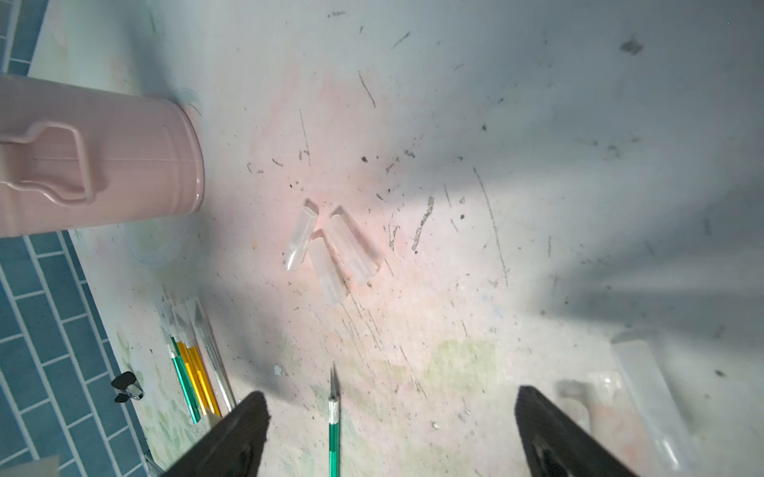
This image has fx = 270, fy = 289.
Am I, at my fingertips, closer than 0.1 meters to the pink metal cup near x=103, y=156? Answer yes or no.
No.
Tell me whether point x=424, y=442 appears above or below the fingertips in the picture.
Below.
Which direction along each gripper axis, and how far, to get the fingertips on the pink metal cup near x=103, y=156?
0.181 meters left, 0.060 meters up, 0.113 meters forward.
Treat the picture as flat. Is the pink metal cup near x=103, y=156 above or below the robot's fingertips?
Above.
